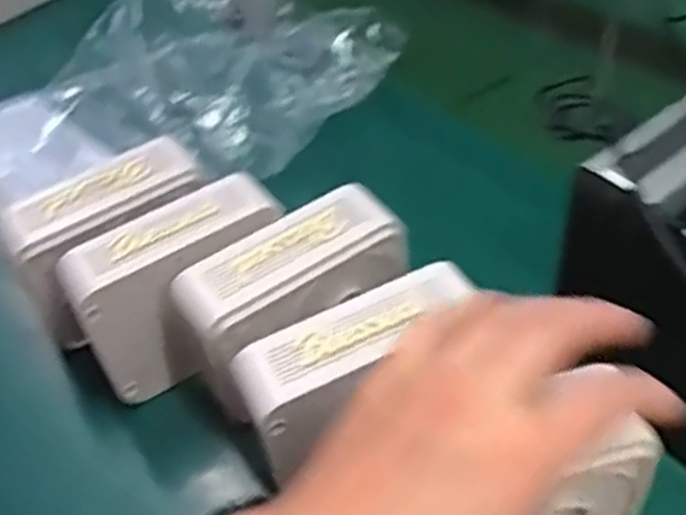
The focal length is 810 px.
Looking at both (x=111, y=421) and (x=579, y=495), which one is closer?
(x=579, y=495)

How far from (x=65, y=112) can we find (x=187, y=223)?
0.952ft

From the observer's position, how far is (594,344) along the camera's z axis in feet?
0.96

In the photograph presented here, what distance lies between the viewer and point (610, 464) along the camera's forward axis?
332 millimetres

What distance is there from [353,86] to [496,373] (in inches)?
16.17

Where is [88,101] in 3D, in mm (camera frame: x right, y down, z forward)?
(-214, -131, 684)

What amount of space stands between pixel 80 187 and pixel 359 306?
0.19 m

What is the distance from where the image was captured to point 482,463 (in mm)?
248

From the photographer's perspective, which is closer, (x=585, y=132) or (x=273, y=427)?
(x=273, y=427)

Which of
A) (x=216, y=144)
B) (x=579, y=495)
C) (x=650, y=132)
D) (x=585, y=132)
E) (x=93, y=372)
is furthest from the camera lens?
(x=216, y=144)

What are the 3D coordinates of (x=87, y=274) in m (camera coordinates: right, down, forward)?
(-0.136, 0.009, 0.431)

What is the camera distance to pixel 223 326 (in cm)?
41.0

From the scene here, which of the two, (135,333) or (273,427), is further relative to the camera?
(135,333)

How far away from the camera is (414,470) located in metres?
0.25

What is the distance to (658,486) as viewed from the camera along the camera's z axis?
413mm

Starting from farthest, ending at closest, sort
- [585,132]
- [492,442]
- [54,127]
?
1. [54,127]
2. [585,132]
3. [492,442]

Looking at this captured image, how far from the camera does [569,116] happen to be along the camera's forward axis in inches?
17.06

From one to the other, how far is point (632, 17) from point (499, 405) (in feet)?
2.44

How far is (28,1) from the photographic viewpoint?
859mm

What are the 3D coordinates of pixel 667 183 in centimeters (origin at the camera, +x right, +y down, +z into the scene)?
(14.3, -3.2, 36.1)

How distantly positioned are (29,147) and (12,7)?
0.24 meters

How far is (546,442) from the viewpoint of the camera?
257 millimetres

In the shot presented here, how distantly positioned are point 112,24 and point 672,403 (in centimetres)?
54.5
